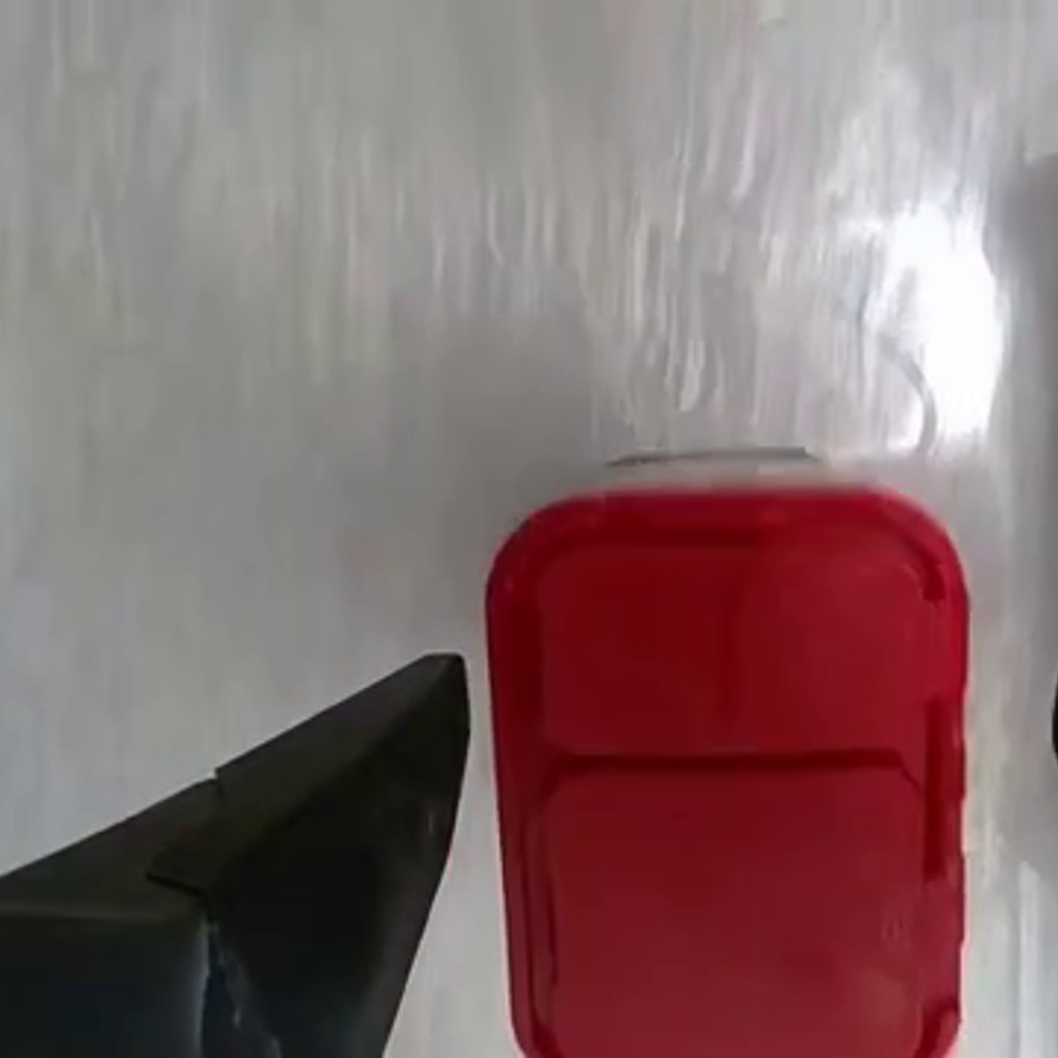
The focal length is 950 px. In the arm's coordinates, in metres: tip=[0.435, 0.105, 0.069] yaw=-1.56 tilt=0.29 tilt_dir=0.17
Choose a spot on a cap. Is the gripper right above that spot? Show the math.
Cap: pixel (724, 768)
Where the gripper would land: (765, 696)
Offset right in the image ~ -0.005 m
Offset up in the image ~ 0.001 m
Image right, in the arm's axes = (cos(yaw), sin(yaw)) = (cos(-1.56), sin(-1.56)) = (0.011, -1.000)
Image up, in the arm's axes = (-sin(yaw), cos(yaw)) = (1.000, 0.011)
Move = offset right * image right + offset up * image up = -0.005 * (0.011, -1.000) + 0.001 * (1.000, 0.011) = (0.001, 0.005) m
Target = tip + move = (0.435, 0.105) + (0.001, 0.005) = (0.436, 0.110) m
Length of the move = sqrt(0.001**2 + 0.005**2) = 0.005 m
Lined up (within 0.02 m)? 0.005 < 0.02, so yes
